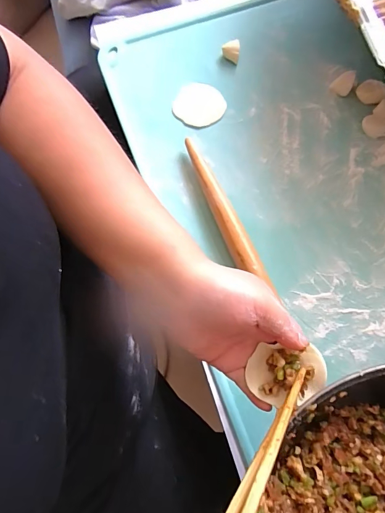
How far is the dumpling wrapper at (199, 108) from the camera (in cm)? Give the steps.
Opposite edges: (172, 105), (227, 105)
True size ≈ 6.7 cm
Apparent size = 227 - 172 = 55 px
Focal length ≈ 360 px
Distance = focal length · true size / apparent size = 360 · 6.7 / 55 = 43.9 cm
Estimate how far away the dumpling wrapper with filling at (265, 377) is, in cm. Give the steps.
Opposite edges: (244, 374), (327, 374)
True size ≈ 6.5 cm
Apparent size = 327 - 244 = 83 px
Distance = focal length · true size / apparent size = 360 · 6.5 / 83 = 28.2 cm
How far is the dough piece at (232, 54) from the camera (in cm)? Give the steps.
Opposite edges: (235, 39), (235, 65)
True size ≈ 3.3 cm
Apparent size = 65 - 39 = 26 px
Distance = focal length · true size / apparent size = 360 · 3.3 / 26 = 45.7 cm
